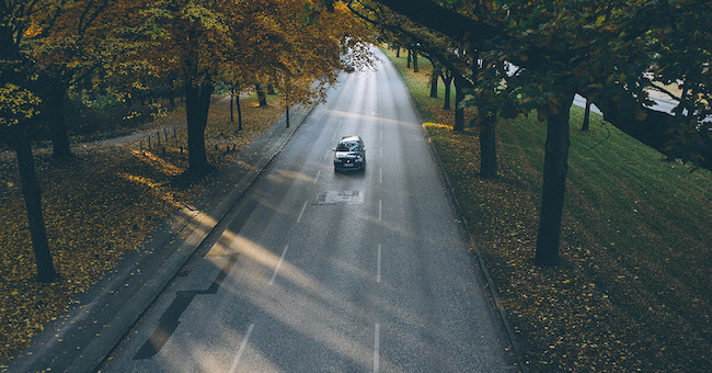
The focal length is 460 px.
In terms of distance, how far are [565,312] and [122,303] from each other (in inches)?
450

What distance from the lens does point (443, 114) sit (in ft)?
118

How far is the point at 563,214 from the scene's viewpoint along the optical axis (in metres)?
17.1

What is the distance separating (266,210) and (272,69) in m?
6.03

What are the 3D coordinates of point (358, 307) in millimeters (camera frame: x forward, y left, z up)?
(12008, -72, -3193)

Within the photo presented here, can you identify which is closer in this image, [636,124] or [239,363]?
[636,124]

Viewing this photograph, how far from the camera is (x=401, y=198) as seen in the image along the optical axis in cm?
1975

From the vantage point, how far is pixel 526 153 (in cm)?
2544

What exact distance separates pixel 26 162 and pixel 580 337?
1429 cm

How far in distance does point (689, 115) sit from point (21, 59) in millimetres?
14818

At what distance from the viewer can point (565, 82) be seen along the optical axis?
6.60m

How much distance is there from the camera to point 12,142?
1138 centimetres

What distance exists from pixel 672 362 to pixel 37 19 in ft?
72.0

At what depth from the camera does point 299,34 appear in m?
19.5

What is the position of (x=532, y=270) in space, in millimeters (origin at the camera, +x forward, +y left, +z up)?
(13383, -5200, -2463)

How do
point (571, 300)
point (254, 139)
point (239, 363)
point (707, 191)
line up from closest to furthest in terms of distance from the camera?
point (239, 363) → point (571, 300) → point (707, 191) → point (254, 139)

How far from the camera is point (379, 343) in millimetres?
10586

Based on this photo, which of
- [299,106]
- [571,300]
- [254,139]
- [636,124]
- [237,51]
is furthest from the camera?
[299,106]

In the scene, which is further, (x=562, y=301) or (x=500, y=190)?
(x=500, y=190)

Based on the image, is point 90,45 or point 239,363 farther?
point 90,45

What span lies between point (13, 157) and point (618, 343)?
27360 mm

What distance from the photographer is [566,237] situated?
15.3 meters

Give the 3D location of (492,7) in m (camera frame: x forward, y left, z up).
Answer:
(14.38, -4.31, 5.66)
